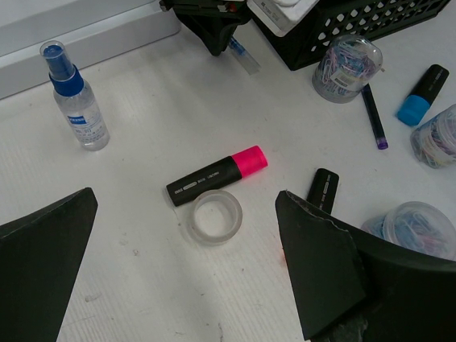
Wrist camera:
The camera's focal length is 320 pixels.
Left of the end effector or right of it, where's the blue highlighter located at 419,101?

Pretty sure it's right.

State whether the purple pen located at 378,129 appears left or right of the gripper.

right

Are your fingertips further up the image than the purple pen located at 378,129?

No.

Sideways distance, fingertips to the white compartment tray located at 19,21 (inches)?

About 7.6 in left, I think.

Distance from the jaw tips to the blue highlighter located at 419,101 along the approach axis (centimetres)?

20.8 cm.

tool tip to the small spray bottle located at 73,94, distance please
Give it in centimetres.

Roughly 15.4 cm.

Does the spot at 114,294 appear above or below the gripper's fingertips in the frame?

In the frame, the spot at 114,294 is below the gripper's fingertips.

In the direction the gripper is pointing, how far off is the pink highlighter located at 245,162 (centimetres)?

12.1 cm or so.

